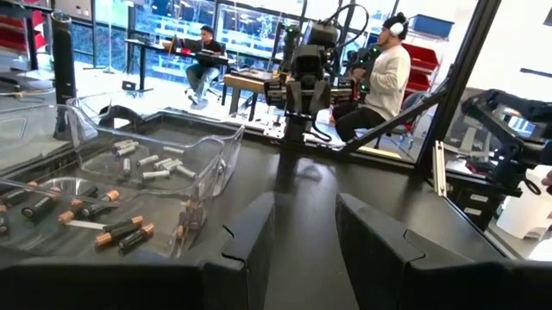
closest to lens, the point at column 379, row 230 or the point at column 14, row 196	the point at column 379, row 230
